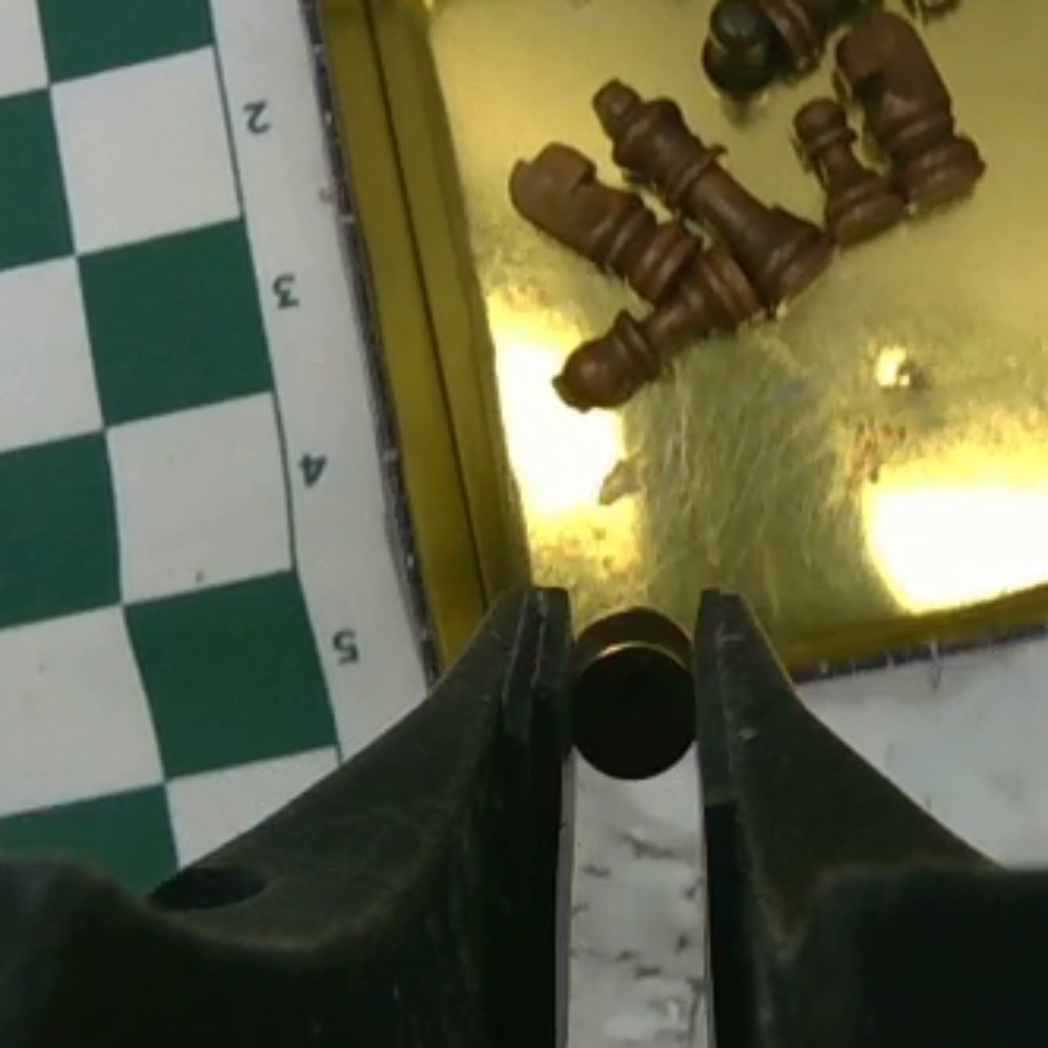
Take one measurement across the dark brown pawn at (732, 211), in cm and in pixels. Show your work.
True span: about 5.5 cm
Edges: (603, 87), (808, 283)
Span in pixels = sqrt((808 - 603)^2 + (283 - 87)^2) = 284 px
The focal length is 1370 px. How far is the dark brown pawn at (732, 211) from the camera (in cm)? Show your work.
Depth = focal length * true span / span in pixels = 1370 * 5.5 / 284 = 26.5 cm
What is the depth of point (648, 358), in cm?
26.6
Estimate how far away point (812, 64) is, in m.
0.273
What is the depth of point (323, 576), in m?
0.275
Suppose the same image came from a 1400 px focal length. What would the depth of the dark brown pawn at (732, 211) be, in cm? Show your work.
Depth = focal length * true span / span in pixels = 1400 * 5.5 / 284 = 27.1 cm
